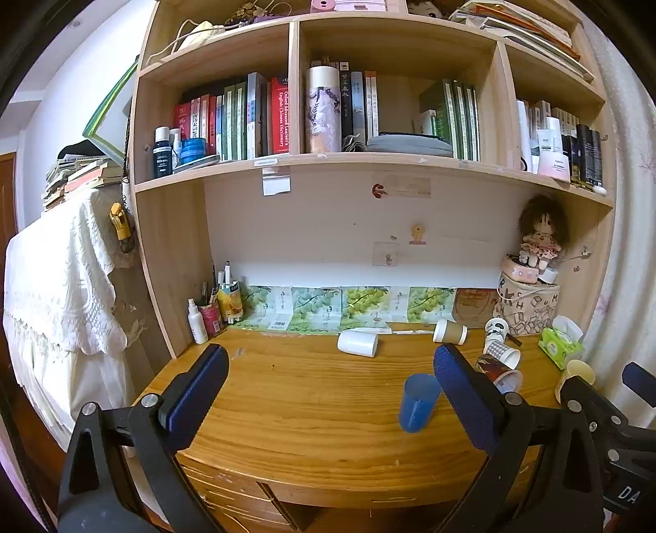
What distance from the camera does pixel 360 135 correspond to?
468 millimetres

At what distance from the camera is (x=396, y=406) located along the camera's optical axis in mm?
436

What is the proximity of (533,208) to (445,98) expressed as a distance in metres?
0.44

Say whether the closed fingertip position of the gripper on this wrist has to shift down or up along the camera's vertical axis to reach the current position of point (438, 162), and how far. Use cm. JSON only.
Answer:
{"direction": "up", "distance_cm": 21.0}

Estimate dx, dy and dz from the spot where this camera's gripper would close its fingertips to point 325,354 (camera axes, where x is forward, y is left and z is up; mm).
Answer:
(477, 7, -166)

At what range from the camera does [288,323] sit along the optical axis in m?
0.75

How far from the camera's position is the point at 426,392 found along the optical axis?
0.35 meters

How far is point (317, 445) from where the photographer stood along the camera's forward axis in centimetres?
36.0

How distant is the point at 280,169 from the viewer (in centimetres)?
65.4

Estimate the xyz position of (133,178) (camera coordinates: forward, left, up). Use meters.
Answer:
(0.400, 0.427, 0.209)

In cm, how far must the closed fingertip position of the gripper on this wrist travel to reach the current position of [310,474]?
33.1

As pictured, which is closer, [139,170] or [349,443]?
[349,443]

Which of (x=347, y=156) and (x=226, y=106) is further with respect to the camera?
(x=226, y=106)

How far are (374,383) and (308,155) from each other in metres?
0.46

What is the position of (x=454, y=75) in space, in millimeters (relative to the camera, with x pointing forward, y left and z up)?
(435, -324, 510)

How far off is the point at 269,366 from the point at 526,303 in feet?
2.36

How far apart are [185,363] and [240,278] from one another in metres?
0.33

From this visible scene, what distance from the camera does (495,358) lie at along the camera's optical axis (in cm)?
44.0

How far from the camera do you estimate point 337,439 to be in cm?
37.2

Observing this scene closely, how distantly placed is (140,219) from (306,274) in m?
0.49

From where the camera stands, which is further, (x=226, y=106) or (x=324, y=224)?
(x=324, y=224)

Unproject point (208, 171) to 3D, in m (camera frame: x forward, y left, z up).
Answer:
(0.386, 0.214, 0.183)

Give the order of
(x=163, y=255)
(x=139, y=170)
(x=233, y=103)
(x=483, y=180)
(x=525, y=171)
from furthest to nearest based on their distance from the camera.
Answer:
(x=483, y=180)
(x=163, y=255)
(x=233, y=103)
(x=139, y=170)
(x=525, y=171)

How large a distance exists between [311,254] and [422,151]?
0.44 metres

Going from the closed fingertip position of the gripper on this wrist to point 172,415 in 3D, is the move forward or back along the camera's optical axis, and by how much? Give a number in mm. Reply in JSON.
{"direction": "back", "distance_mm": 68}

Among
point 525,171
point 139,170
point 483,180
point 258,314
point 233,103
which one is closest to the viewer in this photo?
point 525,171

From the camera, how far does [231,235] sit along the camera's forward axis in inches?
29.09
